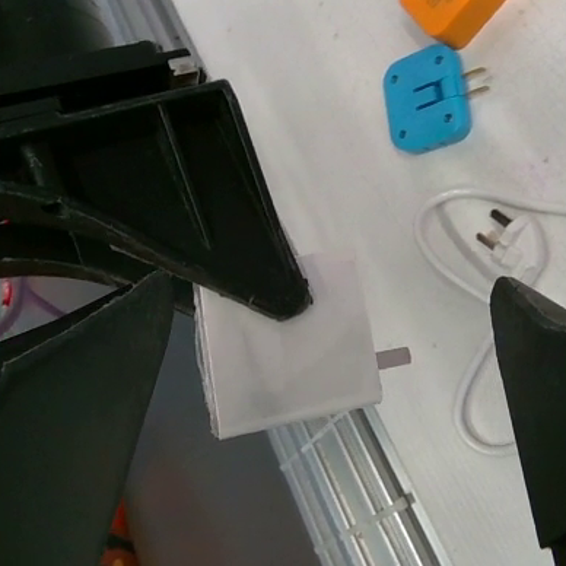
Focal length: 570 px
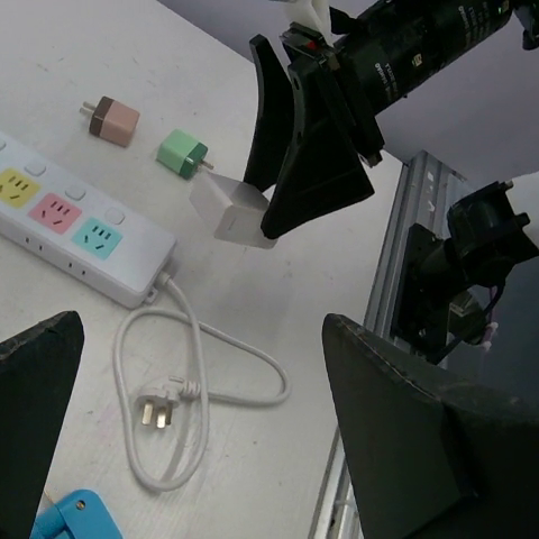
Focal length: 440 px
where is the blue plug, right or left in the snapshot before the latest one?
right

